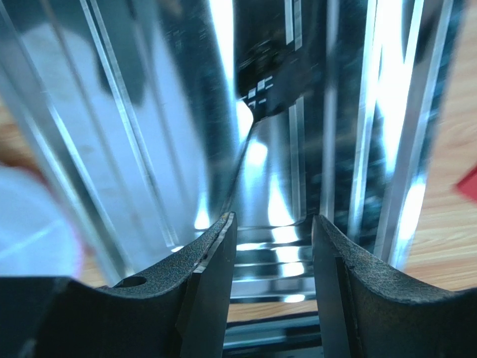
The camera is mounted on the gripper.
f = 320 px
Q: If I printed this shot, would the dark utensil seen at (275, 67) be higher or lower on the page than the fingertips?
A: higher
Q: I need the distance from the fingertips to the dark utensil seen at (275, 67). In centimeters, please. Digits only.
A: 9.6
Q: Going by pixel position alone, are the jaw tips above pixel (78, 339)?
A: yes
